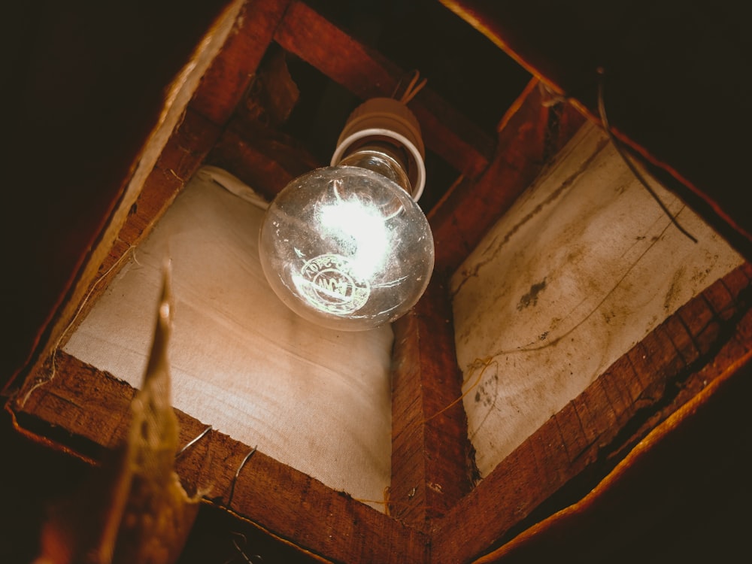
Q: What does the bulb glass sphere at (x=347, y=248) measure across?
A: 5.7 centimetres.
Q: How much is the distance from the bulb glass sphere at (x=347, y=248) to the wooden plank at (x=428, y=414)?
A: 7.6 centimetres.
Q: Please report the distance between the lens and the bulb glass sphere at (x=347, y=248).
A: 21.8 centimetres.
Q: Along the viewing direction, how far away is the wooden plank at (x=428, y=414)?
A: 24.5 centimetres.
